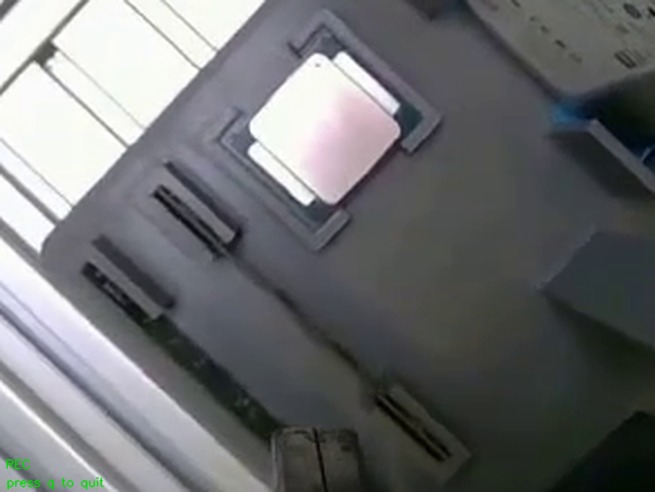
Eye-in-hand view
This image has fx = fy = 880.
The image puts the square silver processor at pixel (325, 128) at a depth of 30 cm.
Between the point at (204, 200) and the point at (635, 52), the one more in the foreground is the point at (635, 52).
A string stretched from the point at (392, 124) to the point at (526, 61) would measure 5 cm.
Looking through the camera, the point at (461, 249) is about 32 cm away.
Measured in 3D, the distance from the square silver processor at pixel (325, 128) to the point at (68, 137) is 10 cm.
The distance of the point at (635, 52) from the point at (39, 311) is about 22 cm.
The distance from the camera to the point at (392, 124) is 31 cm.
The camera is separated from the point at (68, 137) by 32 cm.
